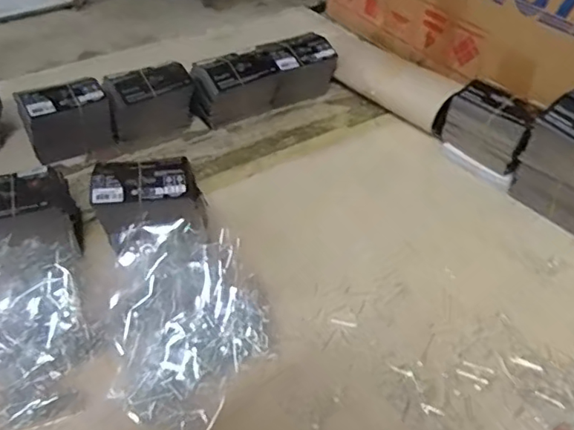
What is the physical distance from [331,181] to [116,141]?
11.13 inches

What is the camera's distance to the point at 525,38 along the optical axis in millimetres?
760

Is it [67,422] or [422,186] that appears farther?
[422,186]

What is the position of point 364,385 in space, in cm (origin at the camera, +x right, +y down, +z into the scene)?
(6.7, 14.8, 49.1)

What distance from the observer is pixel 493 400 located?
490 mm

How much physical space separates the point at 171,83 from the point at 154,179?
0.683 feet

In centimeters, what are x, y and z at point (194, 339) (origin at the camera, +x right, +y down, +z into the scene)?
(-8.2, 11.0, 49.1)

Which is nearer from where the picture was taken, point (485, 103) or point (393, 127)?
point (485, 103)

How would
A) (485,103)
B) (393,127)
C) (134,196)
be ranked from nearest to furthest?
(134,196)
(485,103)
(393,127)

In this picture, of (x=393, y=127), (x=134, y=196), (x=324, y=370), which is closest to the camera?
(x=324, y=370)

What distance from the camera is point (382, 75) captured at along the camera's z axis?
0.84m

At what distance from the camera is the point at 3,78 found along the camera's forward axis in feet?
2.72

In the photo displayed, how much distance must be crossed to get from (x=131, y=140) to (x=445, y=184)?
0.40 meters

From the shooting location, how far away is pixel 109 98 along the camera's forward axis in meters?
0.69

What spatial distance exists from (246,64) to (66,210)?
1.086 feet

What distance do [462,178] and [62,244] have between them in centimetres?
47.7

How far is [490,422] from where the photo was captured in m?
0.48

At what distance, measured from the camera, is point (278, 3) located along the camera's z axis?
3.571 ft

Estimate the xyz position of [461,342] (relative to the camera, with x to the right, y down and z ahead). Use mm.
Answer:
(162, 118, 530)

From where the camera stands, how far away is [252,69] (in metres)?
0.75

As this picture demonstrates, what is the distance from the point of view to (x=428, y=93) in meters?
0.81
